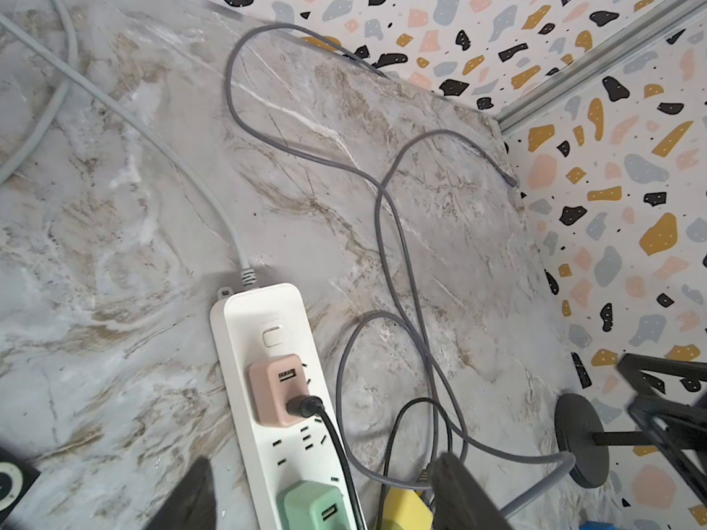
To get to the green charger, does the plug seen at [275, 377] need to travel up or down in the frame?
Down.
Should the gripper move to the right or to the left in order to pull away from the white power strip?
Right.
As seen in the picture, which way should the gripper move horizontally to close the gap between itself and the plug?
Left.
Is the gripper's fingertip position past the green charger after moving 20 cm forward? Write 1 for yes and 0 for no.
1
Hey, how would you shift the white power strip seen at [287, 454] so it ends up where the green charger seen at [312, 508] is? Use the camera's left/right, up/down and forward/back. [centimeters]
Right: 1.9 cm, then down: 1.5 cm, then back: 3.7 cm.
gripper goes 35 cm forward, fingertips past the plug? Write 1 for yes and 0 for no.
1
